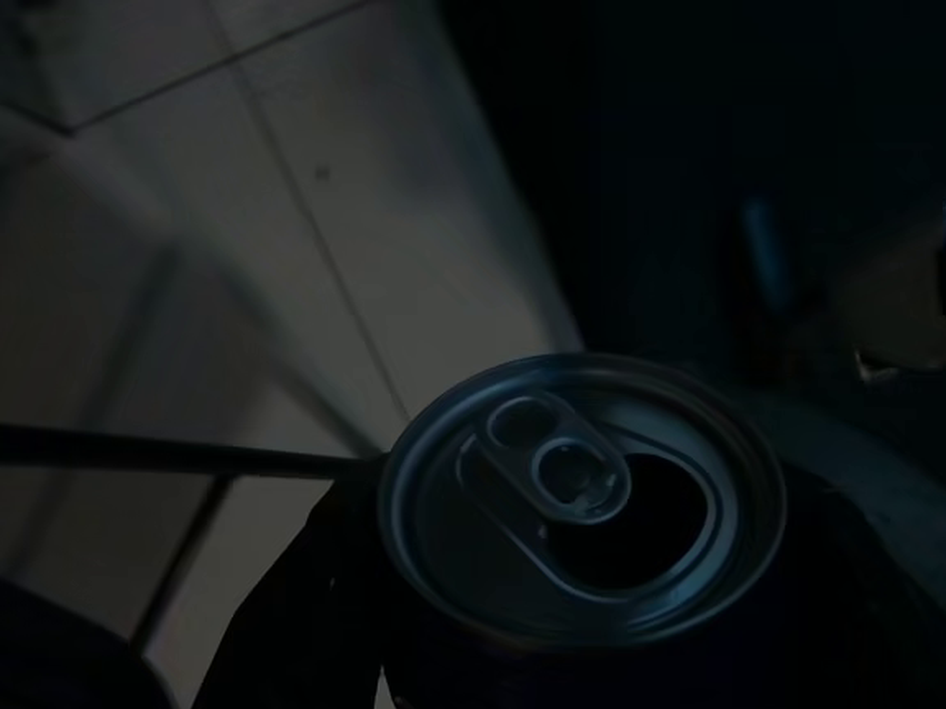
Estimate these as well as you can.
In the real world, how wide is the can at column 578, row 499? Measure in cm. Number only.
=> 4.6
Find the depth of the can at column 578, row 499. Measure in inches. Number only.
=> 3.0
